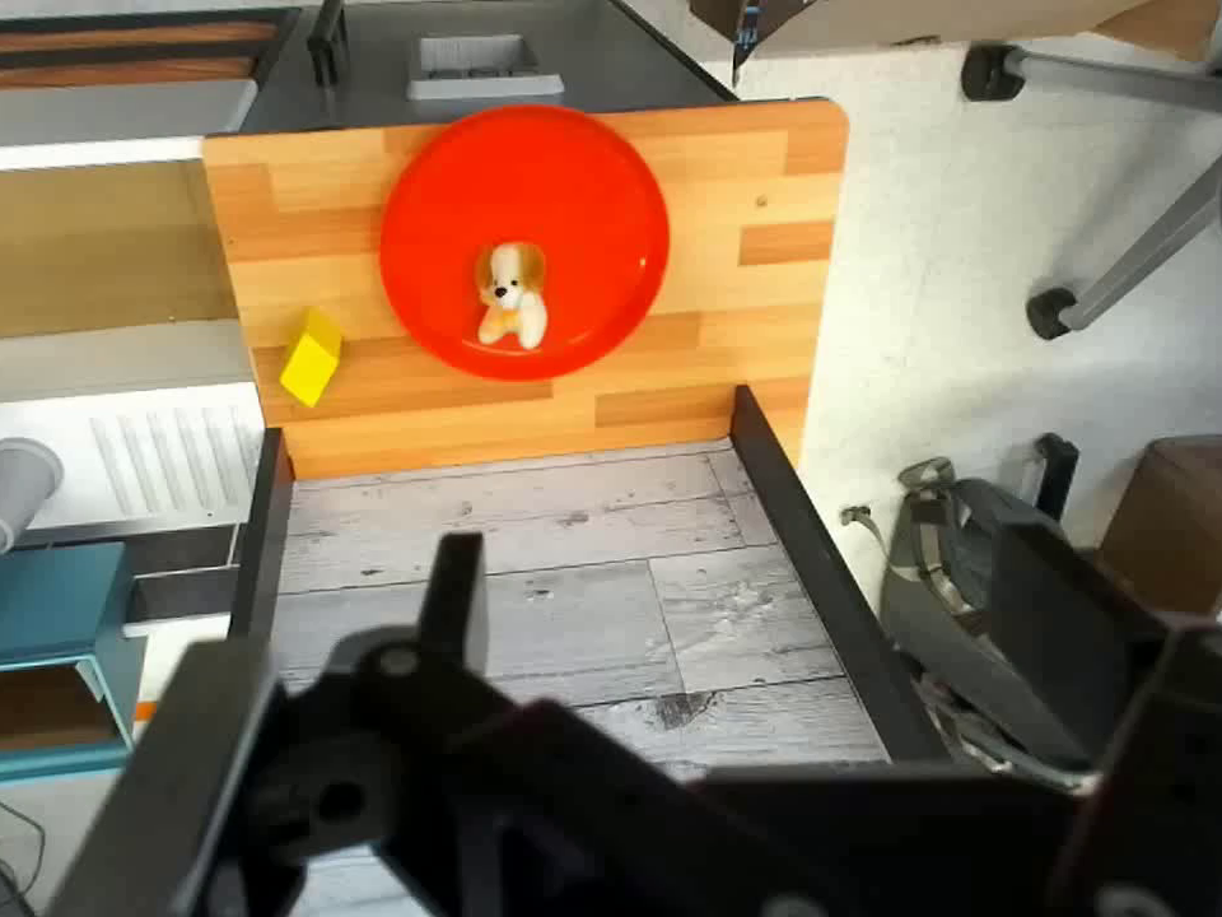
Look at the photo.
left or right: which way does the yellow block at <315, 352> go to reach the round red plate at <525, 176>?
right
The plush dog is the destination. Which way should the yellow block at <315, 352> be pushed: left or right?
right
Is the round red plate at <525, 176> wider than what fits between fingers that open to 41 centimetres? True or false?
false
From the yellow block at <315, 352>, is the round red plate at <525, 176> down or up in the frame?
up
